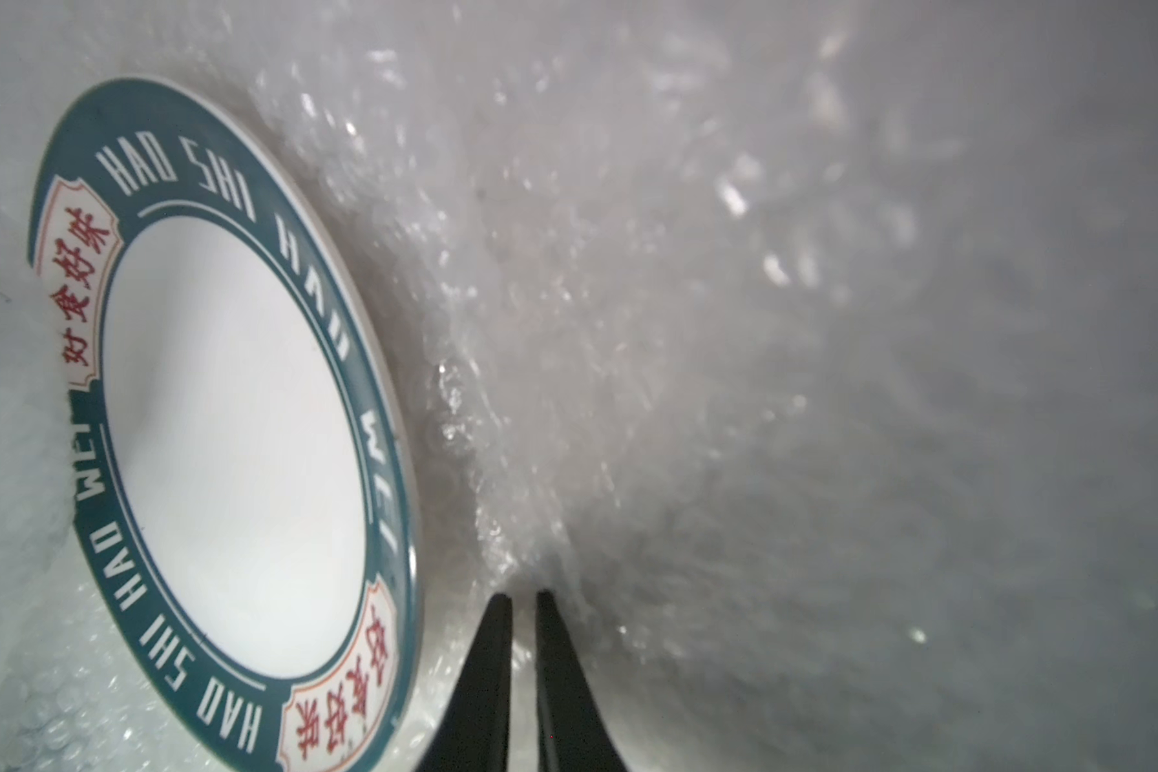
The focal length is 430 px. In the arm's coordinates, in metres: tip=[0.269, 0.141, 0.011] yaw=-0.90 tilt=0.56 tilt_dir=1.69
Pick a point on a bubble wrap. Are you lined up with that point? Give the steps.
Bubble wrap: pixel (752, 262)
Where the gripper would land: (528, 621)
Error right in the picture ≈ 0.038 m
Error up in the picture ≈ 0.071 m
Picture right, in the arm's axes = (cos(yaw), sin(yaw)) = (cos(-0.90), sin(-0.90)) = (0.622, -0.783)
Picture up, in the arm's axes = (-sin(yaw), cos(yaw)) = (0.783, 0.622)
Move = error right * picture right + error up * picture up = 0.038 * (0.622, -0.783) + 0.071 * (0.783, 0.622) = (0.079, 0.014) m
Goal = tip + move = (0.269, 0.141) + (0.079, 0.014) = (0.348, 0.155) m
Distance to move = sqrt(0.079^2 + 0.014^2) = 0.080 m
Lined up (within 0.02 m)? 0.080 >= 0.02, so no
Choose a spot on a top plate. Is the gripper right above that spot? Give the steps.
Top plate: pixel (248, 521)
Where the gripper would land: (528, 621)
Error right in the picture ≈ -0.097 m
Error up in the picture ≈ 0.000 m
Picture right, in the arm's axes = (cos(yaw), sin(yaw)) = (cos(-0.90), sin(-0.90)) = (0.622, -0.783)
Picture up, in the arm's axes = (-sin(yaw), cos(yaw)) = (0.783, 0.622)
Move = error right * picture right + error up * picture up = -0.097 * (0.622, -0.783) + 0.000 * (0.783, 0.622) = (-0.060, 0.076) m
Goal = tip + move = (0.269, 0.141) + (-0.060, 0.076) = (0.209, 0.217) m
Distance to move = sqrt((-0.060)^2 + 0.076^2) = 0.097 m
Lined up (within 0.02 m)? 0.097 >= 0.02, so no
